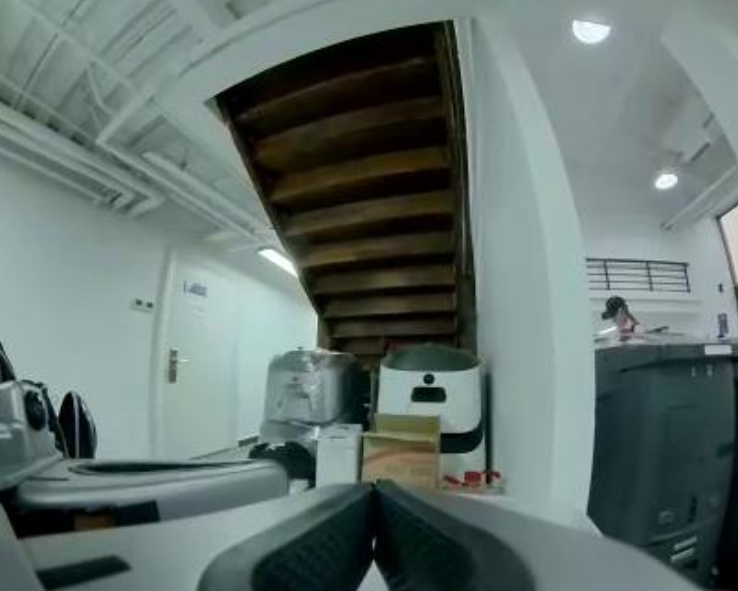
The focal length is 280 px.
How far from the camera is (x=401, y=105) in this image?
1397 mm

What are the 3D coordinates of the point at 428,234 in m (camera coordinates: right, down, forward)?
(0.407, -0.431, 1.901)

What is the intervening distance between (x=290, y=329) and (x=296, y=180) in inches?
115.15

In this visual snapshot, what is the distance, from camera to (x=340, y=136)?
59.35 inches

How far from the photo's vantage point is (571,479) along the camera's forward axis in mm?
423

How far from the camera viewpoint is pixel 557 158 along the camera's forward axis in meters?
0.629

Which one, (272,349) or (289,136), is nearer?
(289,136)

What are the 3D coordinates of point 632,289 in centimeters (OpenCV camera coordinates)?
(537.6, -36.9, 440.8)

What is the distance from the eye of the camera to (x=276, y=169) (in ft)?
5.771

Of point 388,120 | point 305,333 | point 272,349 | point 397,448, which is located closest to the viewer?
point 397,448

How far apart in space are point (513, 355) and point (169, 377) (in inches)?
109.99

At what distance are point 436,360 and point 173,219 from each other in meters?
2.784

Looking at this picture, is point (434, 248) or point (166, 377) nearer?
point (434, 248)

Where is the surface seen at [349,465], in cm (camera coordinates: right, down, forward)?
(-8.2, 66.4, 95.7)

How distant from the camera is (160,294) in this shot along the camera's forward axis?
89.69 inches

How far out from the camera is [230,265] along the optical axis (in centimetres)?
320.6

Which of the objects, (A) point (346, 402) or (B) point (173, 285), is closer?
(A) point (346, 402)

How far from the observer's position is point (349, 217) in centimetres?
184.9

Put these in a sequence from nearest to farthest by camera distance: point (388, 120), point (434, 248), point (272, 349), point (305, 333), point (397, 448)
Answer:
point (397, 448) < point (388, 120) < point (434, 248) < point (272, 349) < point (305, 333)

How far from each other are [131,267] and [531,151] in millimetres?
2812

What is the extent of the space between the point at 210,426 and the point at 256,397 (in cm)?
82.1

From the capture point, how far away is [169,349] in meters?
2.286

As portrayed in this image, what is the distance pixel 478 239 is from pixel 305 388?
1568mm
